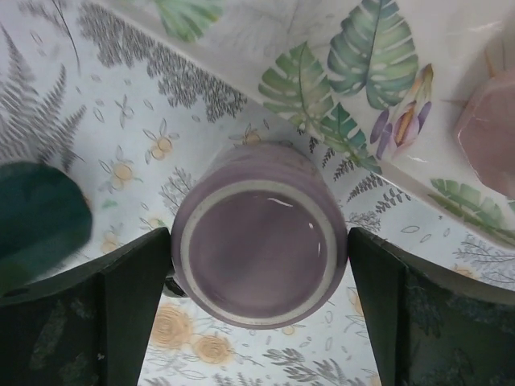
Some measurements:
how far away is the leaf-printed tray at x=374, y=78 from the camera in this shot
[A] 91.1 centimetres
[B] 19.5 centimetres
[C] 42.2 centimetres
[D] 196.9 centimetres
=> B
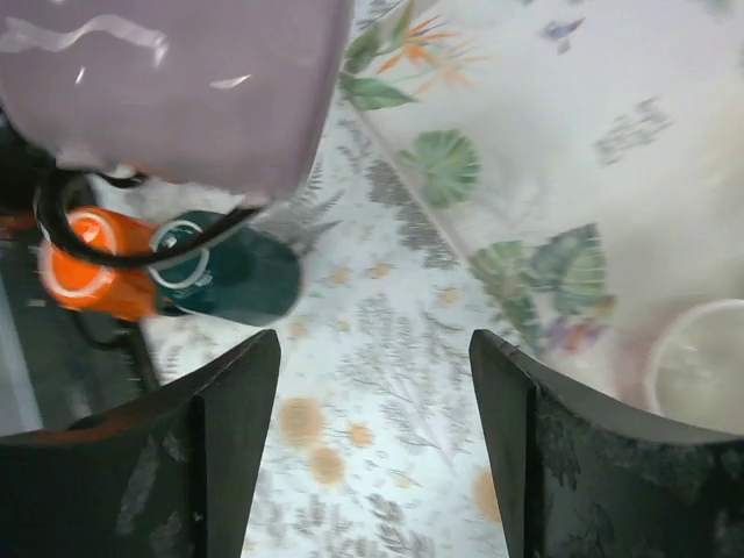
how far away is the orange mug from the camera in this shot
[A] 22.7 centimetres
[B] 36.9 centimetres
=> B
